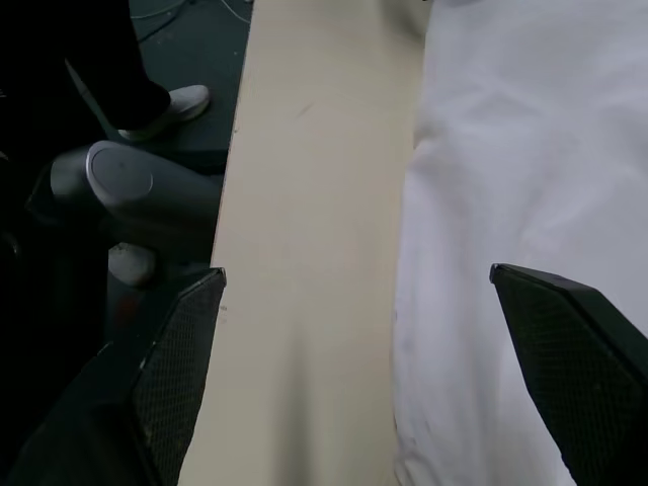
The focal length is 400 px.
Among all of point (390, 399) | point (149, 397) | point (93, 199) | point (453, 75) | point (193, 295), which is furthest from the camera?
point (93, 199)

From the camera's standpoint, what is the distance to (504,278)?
0.098 metres

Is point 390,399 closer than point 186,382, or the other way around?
point 186,382

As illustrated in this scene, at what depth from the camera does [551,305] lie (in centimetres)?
7.8

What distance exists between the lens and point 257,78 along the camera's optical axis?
0.814 ft

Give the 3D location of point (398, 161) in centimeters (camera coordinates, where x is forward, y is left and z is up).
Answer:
(21.3, -4.3, 4.3)

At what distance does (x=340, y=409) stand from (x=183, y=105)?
4.119ft

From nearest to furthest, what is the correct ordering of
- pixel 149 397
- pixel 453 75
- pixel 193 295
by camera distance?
pixel 149 397 < pixel 193 295 < pixel 453 75

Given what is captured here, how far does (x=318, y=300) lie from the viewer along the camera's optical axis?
187mm

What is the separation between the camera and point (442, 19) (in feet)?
0.836

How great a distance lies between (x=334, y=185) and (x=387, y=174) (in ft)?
0.093

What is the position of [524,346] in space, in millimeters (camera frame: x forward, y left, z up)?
(88, -46, -23)

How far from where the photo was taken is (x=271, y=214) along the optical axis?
21.0 centimetres

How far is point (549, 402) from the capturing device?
7.8cm

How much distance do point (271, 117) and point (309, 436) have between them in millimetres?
172

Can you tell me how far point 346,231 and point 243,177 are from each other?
6.7 cm

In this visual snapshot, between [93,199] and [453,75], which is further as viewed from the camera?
[93,199]

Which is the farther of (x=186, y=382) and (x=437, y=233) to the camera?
(x=437, y=233)

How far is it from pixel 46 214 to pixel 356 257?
10.83 inches

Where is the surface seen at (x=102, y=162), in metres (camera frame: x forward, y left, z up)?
(0.352, 0.193, 0.071)

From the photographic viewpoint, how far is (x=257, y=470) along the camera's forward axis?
0.521ft

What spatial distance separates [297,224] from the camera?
0.206 m
